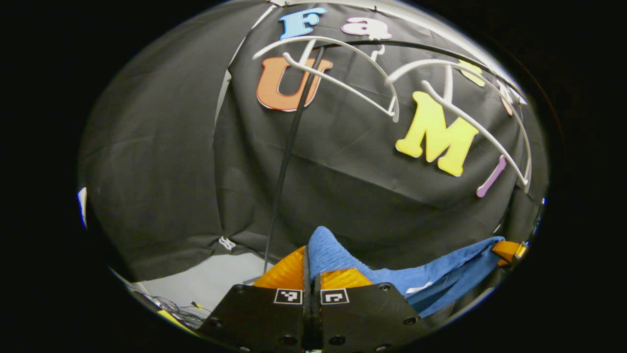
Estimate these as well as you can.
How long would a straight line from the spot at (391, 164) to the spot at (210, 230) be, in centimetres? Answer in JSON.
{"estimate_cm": 96.7}
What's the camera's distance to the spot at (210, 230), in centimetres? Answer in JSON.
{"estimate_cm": 70.9}
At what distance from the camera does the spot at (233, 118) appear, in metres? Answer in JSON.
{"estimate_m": 0.595}
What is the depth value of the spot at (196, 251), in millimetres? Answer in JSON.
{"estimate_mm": 653}
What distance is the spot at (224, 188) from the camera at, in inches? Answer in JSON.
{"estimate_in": 27.2}
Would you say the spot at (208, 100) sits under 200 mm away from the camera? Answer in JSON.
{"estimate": false}
